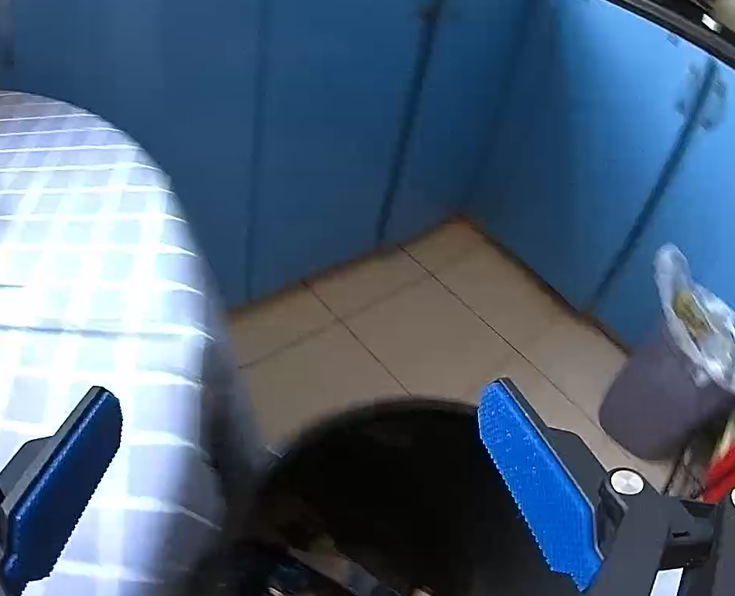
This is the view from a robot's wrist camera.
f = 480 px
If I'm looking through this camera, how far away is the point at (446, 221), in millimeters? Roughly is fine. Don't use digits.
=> one thousand three hundred seventy-one millimetres
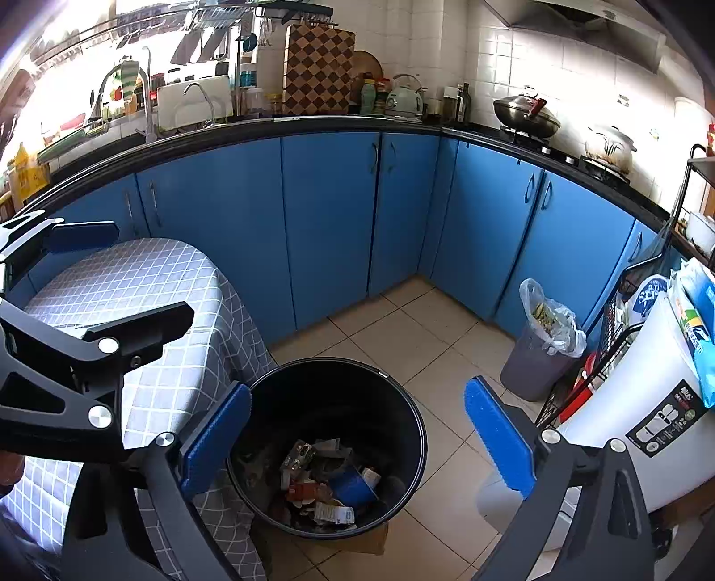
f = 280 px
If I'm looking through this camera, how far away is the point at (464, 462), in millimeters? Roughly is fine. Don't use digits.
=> seven hundred sixteen millimetres
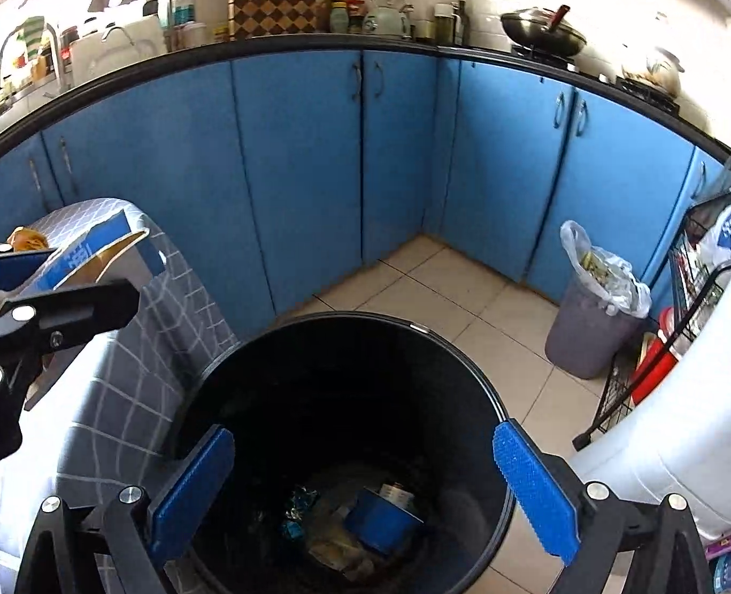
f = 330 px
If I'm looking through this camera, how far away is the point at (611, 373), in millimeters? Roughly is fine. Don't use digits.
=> six hundred ninety-nine millimetres
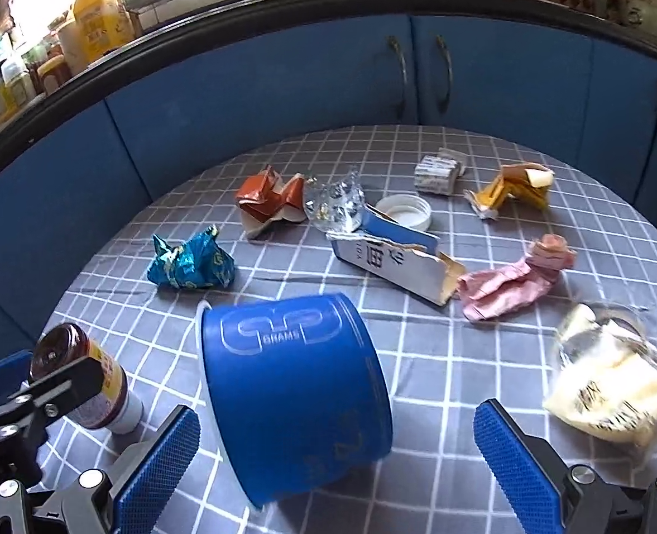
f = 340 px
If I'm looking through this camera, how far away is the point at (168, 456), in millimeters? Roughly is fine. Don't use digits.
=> eighty-one millimetres
